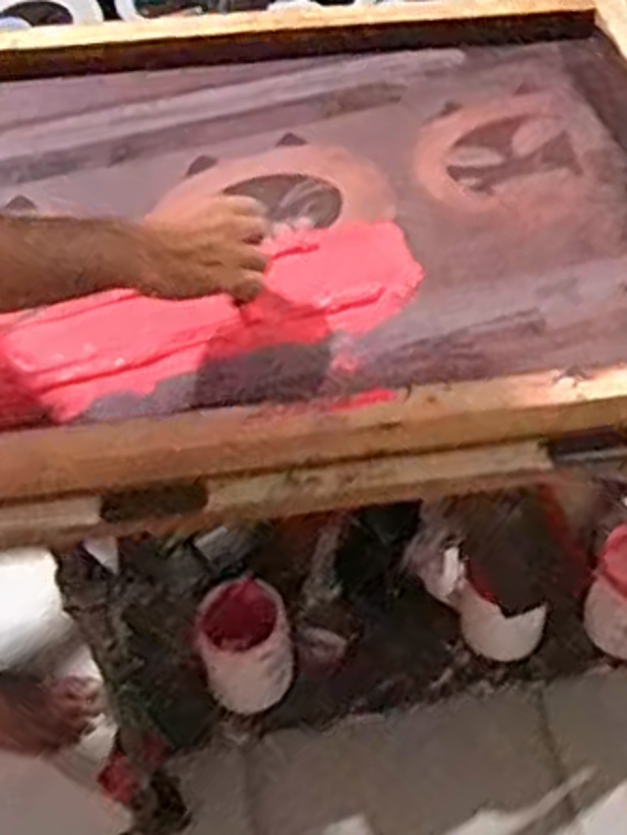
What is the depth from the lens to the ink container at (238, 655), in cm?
136.1
